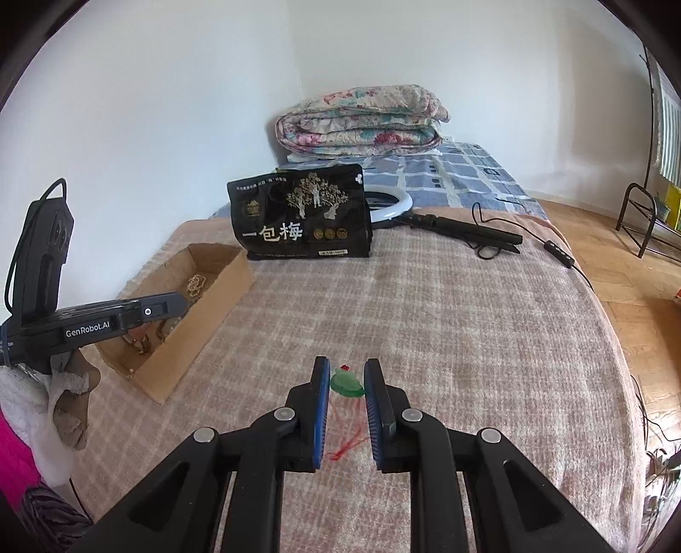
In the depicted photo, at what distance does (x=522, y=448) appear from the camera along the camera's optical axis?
0.555 ft

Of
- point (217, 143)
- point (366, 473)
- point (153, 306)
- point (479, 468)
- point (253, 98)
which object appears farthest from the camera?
point (253, 98)

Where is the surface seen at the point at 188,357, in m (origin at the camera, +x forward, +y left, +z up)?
(0.292, 0.201, -0.080)

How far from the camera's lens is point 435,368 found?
255 mm

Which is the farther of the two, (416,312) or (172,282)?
(172,282)

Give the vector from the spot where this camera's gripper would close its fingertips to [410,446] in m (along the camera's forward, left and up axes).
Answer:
(-0.062, -0.019, -0.008)

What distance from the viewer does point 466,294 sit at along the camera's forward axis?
32.7 centimetres

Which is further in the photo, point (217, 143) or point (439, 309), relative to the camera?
point (217, 143)

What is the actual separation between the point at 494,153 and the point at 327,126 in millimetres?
1008

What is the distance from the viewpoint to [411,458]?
6.2 cm

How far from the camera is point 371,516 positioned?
0.516ft

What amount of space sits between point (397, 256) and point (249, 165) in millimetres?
842

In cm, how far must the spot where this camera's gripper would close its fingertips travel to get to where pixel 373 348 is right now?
16.1

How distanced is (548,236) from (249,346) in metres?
0.580

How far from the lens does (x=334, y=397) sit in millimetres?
247

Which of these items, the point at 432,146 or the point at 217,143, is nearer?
the point at 217,143

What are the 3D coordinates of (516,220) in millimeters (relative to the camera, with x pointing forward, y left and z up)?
(457, -373, 163)

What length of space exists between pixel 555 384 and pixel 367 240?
0.330m

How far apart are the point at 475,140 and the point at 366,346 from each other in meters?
1.518

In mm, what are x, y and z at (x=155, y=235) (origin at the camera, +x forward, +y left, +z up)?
(574, 515, 166)

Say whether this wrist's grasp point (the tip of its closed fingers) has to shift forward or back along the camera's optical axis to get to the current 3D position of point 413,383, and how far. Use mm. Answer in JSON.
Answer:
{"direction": "forward", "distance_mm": 117}

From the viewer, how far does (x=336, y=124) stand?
0.949 meters

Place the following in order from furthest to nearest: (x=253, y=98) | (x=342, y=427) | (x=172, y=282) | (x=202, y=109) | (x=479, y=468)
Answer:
(x=253, y=98)
(x=202, y=109)
(x=172, y=282)
(x=342, y=427)
(x=479, y=468)

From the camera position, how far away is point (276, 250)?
437 millimetres

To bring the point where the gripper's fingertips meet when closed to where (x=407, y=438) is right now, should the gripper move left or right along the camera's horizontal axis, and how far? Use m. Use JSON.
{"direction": "right", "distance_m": 0.019}

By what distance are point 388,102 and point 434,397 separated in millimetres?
1042

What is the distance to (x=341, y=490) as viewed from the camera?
0.178 meters
